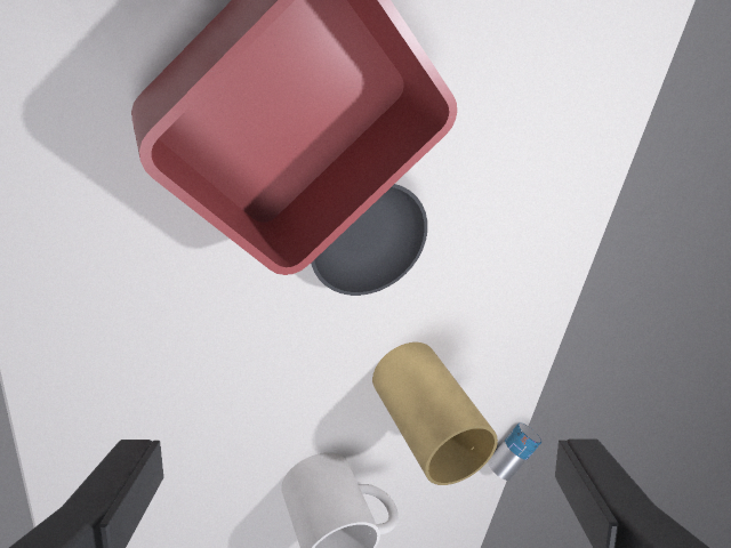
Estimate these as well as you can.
more distant: the bin at column 291, row 121 or the mug at column 433, row 413: The mug
point column 215, row 42 camera depth: 30.3 cm
more distant of point column 371, row 63 / the bowl at column 376, row 246: The bowl at column 376, row 246
